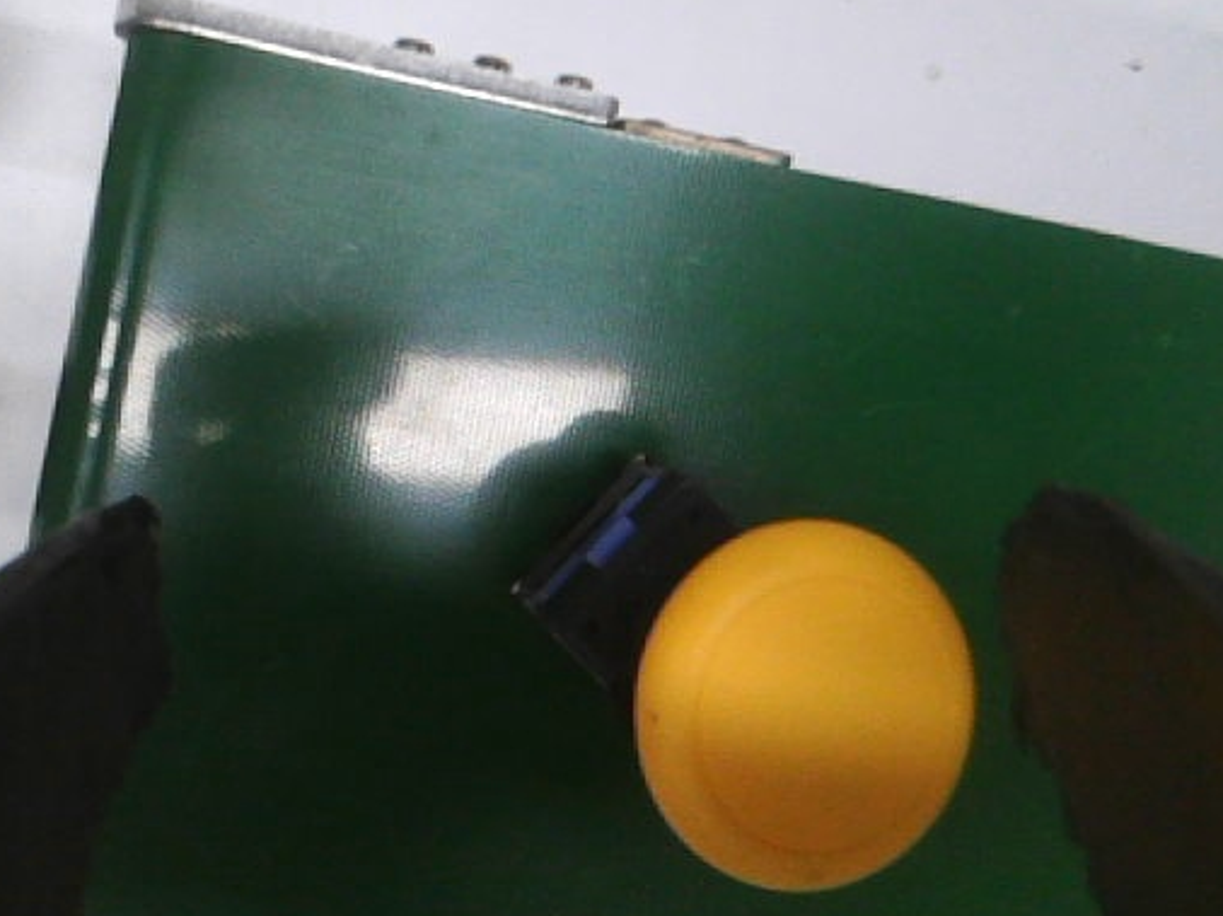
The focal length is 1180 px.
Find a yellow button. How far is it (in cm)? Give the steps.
Location: (806, 682)
Endpoints: (636, 705), (972, 705)
Apparent size = 972 − 636 = 336 px
Real size ≈ 4.0 cm
Depth = focal length × real size ÷ apparent size = 1180 × 4.0 ÷ 336 = 14.0 cm
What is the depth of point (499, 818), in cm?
18.9
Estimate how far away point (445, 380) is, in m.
0.19
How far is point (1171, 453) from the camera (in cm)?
21.9
